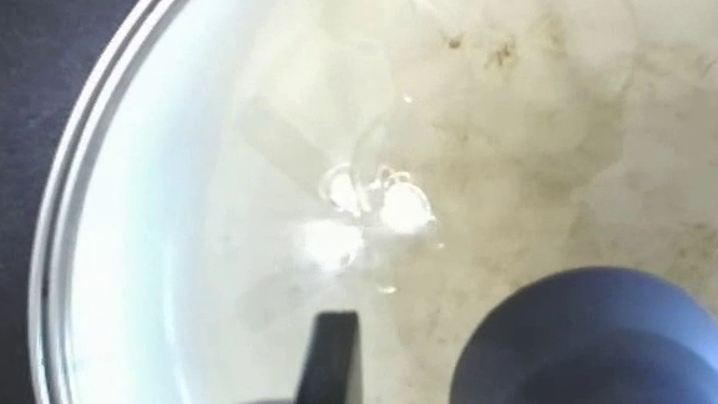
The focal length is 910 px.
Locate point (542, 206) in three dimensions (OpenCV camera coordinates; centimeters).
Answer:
(5.9, 0.1, 28.9)

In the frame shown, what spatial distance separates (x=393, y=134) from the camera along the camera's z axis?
28.7 centimetres

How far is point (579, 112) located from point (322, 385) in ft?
0.581

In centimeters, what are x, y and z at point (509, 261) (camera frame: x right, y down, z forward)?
(4.9, 1.9, 29.4)

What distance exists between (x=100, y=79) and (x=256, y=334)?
0.367ft

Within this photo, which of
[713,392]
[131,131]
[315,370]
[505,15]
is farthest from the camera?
[505,15]

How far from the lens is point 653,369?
17.8 cm

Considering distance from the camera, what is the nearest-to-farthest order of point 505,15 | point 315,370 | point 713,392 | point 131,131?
point 315,370
point 713,392
point 131,131
point 505,15

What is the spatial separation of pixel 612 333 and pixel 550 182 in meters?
0.109

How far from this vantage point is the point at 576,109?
0.281 metres

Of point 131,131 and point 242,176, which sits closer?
point 131,131

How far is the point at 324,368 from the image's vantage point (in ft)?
0.442

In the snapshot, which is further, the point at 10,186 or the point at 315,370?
the point at 10,186

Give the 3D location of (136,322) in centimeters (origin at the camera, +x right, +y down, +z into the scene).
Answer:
(-6.5, 3.5, 27.3)

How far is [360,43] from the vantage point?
28.1cm

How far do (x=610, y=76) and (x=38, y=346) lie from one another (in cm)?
17.8

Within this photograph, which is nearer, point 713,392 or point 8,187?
point 713,392

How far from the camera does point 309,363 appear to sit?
0.442 feet

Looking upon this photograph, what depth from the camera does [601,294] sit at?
0.191 metres

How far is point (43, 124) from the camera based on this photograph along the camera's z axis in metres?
0.304

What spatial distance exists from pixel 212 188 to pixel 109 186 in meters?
0.052

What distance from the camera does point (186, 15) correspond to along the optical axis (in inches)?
8.96

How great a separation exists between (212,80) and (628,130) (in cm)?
12.7
